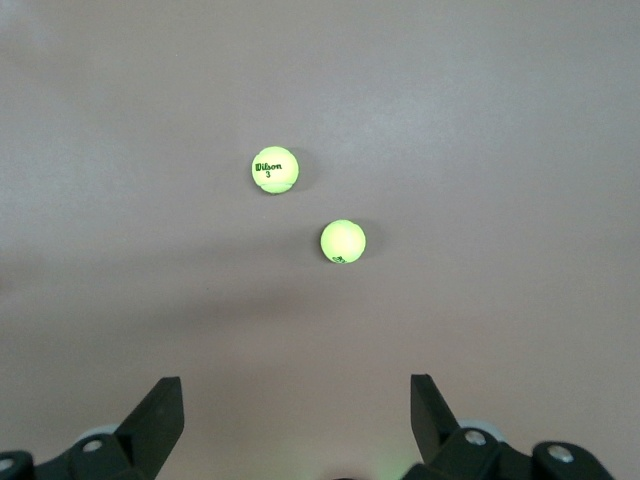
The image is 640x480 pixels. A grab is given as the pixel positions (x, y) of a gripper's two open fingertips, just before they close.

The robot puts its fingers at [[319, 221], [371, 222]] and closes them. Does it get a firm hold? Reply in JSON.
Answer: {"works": false, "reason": "slips"}

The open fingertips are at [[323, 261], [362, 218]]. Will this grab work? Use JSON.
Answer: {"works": true}

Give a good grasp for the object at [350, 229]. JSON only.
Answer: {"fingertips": [[315, 246], [369, 232]]}

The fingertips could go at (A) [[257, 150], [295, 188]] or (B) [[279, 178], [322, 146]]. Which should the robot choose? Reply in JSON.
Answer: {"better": "A", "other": "finger_hits_object"}

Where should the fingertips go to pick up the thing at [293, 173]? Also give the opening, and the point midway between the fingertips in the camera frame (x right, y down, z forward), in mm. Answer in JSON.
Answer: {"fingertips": [[273, 199], [279, 140]], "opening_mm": 87, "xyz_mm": [-68, -106, 577]}

